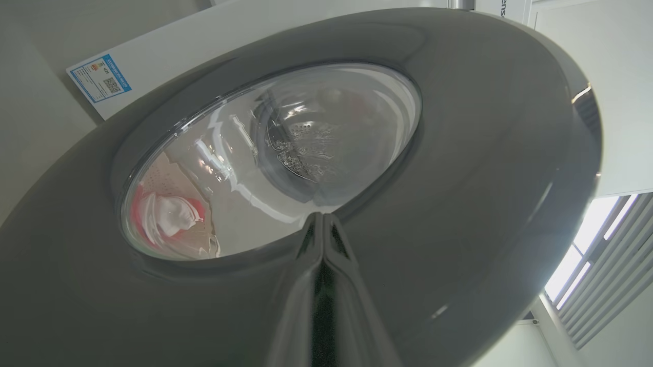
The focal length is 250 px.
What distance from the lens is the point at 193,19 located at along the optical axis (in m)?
0.37

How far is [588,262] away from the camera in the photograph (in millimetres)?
1988

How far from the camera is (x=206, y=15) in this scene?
370 millimetres

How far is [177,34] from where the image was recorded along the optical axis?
1.253 feet

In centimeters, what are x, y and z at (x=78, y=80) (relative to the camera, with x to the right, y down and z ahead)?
(-44.5, -18.6, 42.8)

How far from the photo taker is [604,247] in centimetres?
182.3

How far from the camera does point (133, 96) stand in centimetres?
44.9

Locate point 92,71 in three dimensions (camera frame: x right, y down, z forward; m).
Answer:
(-0.410, -0.196, 0.419)

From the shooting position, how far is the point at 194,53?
0.40 metres

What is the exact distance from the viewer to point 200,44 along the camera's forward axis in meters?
0.39

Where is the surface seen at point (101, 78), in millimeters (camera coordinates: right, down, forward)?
(-397, -187, 427)

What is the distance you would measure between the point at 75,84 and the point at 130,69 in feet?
0.40

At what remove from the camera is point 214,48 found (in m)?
0.39
